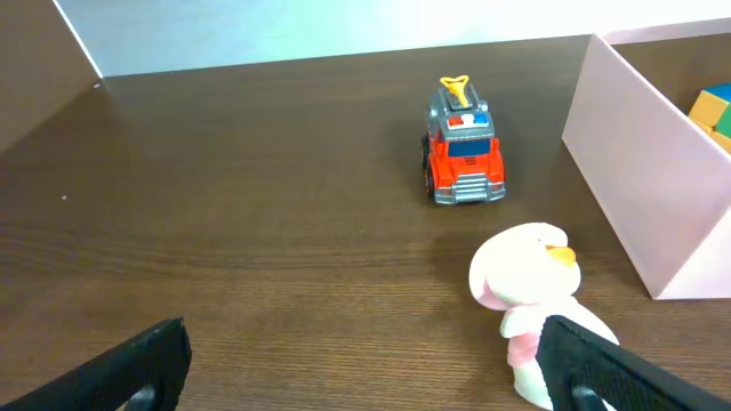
Along the line the hand is pointing, how far ahead of the fingertips does the white duck toy seen at <523, 268> lie? -> ~4.2 inches
Is the tool tip left of the white duck toy seen at <523, 268>? -> Yes
